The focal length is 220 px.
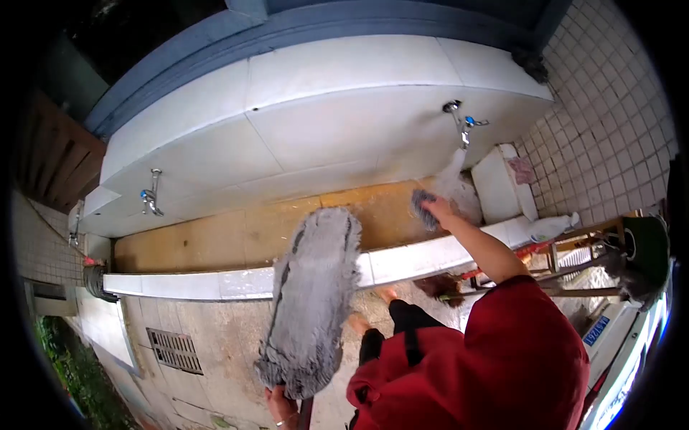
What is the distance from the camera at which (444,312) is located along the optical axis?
3.971 ft

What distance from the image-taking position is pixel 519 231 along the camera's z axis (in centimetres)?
55.7

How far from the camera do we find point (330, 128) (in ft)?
1.623

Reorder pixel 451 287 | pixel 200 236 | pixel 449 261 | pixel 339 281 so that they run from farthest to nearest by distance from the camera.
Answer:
pixel 451 287
pixel 200 236
pixel 449 261
pixel 339 281

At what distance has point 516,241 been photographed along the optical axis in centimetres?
55.1

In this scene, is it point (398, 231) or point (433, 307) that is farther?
point (433, 307)

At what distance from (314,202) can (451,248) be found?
0.551m

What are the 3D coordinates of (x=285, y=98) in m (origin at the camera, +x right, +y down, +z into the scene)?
(-0.118, -0.209, 0.364)

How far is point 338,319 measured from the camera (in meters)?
0.419

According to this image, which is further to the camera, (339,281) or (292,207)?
(292,207)

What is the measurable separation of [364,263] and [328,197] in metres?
0.404

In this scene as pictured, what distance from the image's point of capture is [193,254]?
32.34 inches

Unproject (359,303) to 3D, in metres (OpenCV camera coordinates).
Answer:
(0.064, 0.555, 1.225)

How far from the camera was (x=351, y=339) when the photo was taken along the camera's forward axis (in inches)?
46.05

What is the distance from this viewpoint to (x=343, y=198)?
35.03 inches

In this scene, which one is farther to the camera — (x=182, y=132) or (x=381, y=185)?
(x=381, y=185)

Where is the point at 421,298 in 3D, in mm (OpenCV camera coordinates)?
(449, 548, 1230)

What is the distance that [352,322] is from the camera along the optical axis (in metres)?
1.196

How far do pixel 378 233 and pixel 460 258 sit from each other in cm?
37.5

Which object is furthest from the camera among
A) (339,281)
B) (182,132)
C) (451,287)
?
(451,287)

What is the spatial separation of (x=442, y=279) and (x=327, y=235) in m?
0.879

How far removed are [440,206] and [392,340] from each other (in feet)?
1.279

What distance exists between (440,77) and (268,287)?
658 mm
